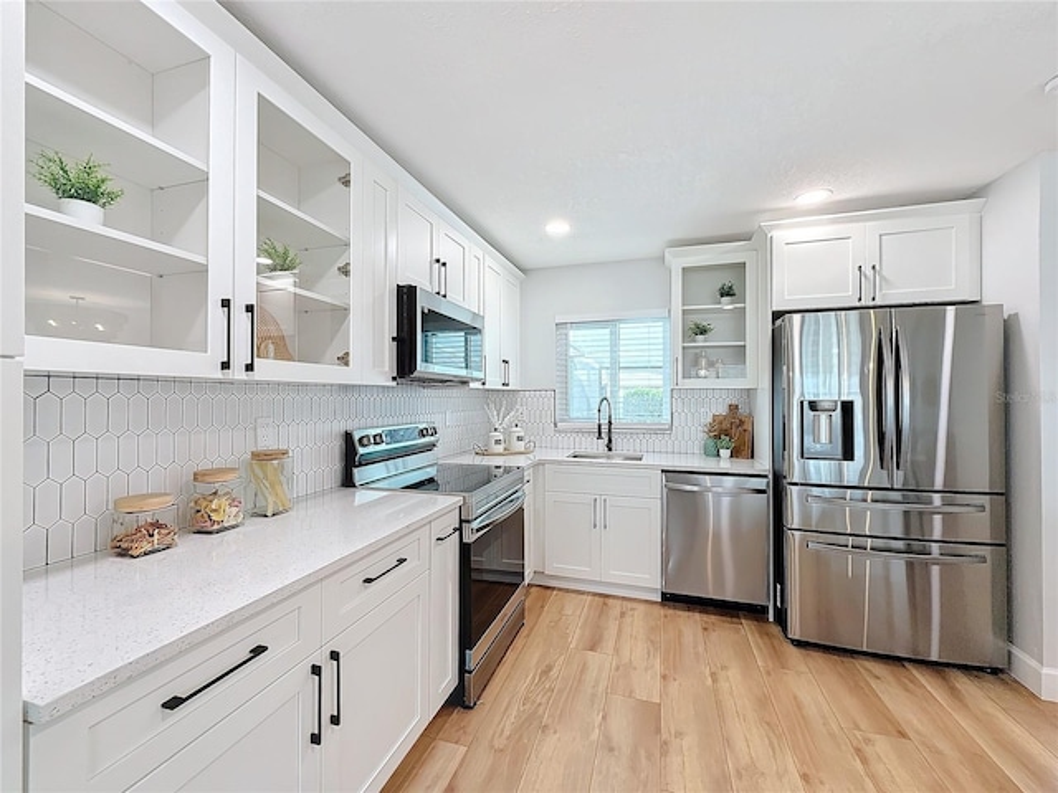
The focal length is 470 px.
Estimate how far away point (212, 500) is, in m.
1.449
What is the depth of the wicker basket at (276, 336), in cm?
149.1
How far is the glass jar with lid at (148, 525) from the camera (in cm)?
124.7
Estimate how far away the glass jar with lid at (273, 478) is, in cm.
163.7
